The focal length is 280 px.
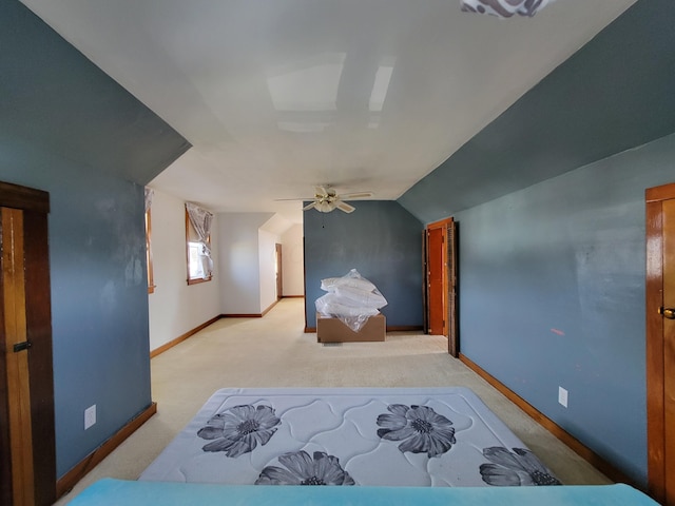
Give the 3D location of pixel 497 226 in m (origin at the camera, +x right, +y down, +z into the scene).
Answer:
(1.64, -0.28, 2.85)

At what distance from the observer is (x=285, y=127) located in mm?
2064

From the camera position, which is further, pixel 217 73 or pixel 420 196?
pixel 420 196

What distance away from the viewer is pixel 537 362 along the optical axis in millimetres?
2266

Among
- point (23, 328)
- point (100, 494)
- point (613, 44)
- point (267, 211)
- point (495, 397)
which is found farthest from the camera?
point (267, 211)

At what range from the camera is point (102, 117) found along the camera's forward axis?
1631mm

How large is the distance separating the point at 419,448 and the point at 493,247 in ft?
7.31

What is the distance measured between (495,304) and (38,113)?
368 cm

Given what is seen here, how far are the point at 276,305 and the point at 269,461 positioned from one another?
6.72m

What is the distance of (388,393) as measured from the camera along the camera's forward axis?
76.6 inches

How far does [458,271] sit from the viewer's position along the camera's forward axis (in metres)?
3.71

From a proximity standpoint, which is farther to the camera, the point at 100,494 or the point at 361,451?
the point at 361,451

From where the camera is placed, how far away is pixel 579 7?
104 cm

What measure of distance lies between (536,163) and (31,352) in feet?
11.1

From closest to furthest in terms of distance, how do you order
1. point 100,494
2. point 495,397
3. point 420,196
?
1. point 100,494
2. point 495,397
3. point 420,196

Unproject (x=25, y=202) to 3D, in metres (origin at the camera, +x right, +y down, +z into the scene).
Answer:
(-1.61, -0.26, 1.44)

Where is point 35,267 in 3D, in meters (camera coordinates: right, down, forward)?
(-1.63, 0.08, 1.49)

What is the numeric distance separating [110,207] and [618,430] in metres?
3.60

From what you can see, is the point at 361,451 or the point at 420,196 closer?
the point at 361,451

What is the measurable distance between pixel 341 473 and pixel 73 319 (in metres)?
1.82

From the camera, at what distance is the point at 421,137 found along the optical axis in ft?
7.50

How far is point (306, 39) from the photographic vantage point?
1.23m

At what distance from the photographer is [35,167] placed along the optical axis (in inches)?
59.4
